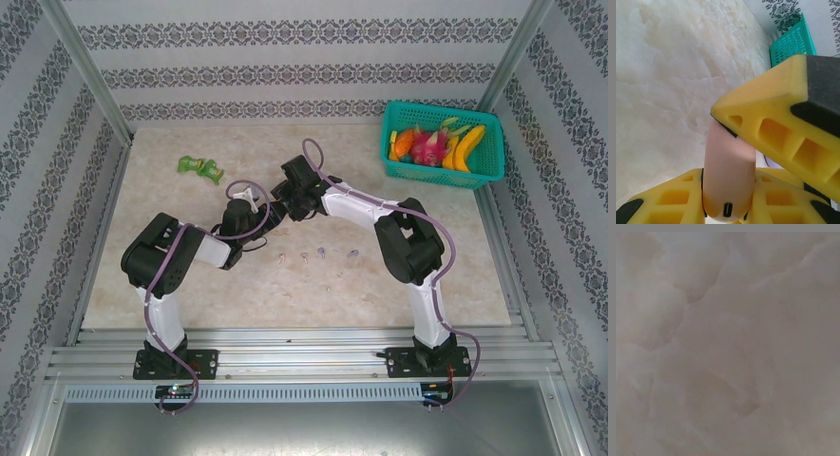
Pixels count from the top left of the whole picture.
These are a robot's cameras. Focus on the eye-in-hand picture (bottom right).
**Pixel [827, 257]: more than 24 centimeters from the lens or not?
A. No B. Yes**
A

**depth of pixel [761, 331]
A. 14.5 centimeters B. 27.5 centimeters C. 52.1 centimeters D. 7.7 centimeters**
A

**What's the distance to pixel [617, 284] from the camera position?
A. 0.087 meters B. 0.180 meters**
B

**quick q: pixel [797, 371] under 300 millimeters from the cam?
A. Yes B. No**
A

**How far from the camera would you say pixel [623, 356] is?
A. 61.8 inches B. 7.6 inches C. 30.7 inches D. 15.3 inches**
B

